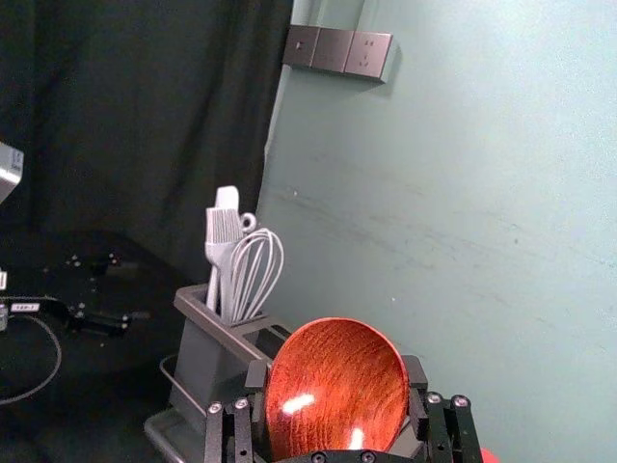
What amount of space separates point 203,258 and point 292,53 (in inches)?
22.27

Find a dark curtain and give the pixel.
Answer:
[145, 116]

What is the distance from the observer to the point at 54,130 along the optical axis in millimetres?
723

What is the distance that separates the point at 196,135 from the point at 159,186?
5.87 inches

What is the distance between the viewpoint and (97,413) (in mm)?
388

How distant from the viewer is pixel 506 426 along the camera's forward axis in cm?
72.5

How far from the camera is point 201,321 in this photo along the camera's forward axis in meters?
0.32

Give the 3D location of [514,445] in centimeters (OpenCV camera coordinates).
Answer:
(39.5, 40.8, 72.0)

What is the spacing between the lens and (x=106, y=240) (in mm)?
817

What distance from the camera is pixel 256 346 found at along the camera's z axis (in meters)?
0.31

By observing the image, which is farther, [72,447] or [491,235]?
[491,235]

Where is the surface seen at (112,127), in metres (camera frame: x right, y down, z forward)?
(-0.406, -0.217, 0.783)

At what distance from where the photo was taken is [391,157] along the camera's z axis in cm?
81.4

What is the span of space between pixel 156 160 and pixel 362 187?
0.48 metres

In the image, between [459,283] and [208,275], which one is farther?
[208,275]

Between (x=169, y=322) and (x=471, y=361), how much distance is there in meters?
0.58

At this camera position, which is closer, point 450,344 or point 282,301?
point 450,344

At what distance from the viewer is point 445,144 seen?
29.61 inches
